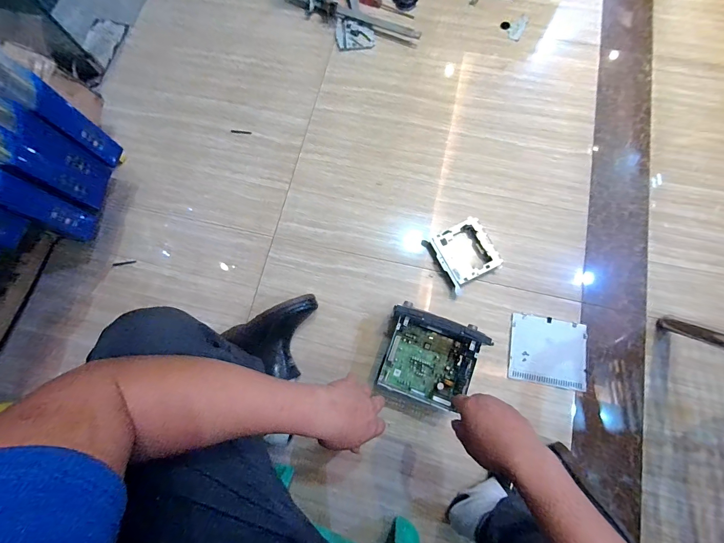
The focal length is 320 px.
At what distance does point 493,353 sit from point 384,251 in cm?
37.0

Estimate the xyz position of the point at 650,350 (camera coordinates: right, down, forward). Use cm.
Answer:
(68.3, 18.6, 75.9)

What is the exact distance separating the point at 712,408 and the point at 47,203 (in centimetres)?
153.5

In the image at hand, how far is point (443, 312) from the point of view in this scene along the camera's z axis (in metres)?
0.817

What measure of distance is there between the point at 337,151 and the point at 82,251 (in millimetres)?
733

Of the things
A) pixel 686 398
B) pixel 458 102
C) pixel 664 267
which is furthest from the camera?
pixel 458 102

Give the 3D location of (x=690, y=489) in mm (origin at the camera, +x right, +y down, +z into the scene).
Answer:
(722, 479, 706)

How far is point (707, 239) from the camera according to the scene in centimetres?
78.7

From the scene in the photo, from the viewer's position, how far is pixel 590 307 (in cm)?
79.5

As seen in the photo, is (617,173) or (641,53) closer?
(617,173)

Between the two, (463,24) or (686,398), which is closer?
(686,398)

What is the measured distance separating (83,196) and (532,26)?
1.367m

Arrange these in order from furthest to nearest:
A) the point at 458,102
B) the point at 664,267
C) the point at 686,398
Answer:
the point at 458,102 → the point at 664,267 → the point at 686,398

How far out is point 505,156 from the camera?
2.877 feet

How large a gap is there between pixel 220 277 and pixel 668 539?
1.178 metres

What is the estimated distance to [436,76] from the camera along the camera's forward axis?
994 millimetres

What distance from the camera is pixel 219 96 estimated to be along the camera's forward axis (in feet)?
3.220

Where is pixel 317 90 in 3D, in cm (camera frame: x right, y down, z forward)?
(-13.7, -55.4, 98.4)

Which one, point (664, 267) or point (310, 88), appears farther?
point (310, 88)

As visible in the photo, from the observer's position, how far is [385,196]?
2.920ft

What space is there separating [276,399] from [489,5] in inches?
51.83

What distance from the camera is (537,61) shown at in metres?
0.984

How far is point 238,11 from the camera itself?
3.561ft
